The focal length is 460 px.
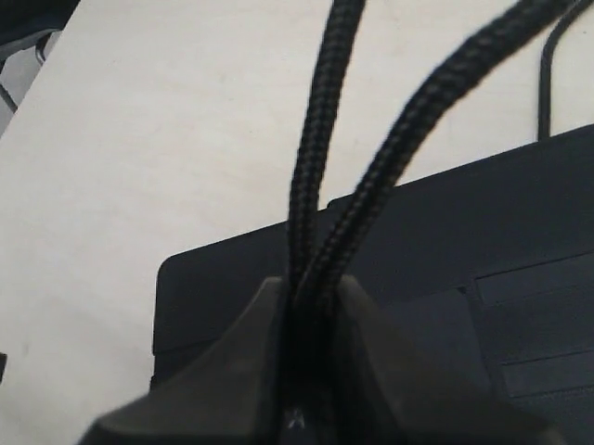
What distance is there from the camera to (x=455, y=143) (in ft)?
1.012

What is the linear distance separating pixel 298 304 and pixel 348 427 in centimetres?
2.8

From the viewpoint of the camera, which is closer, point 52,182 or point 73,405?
point 73,405

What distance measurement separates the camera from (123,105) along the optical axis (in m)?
0.475

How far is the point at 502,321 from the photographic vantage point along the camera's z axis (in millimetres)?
198

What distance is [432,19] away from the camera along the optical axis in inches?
14.01

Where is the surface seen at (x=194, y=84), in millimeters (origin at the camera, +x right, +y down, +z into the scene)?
(-98, -116, 442)

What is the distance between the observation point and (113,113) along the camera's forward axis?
0.476 m

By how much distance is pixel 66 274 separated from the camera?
1.352 feet

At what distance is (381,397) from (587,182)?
0.619ft

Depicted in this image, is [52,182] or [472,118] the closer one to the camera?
[472,118]

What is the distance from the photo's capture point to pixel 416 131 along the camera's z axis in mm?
82

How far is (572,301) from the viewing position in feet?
0.625

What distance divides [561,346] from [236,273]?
166 millimetres

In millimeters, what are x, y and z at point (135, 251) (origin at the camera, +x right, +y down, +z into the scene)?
(-136, 40, 390)

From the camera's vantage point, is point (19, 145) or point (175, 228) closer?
point (175, 228)

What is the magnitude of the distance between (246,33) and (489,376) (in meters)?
0.365
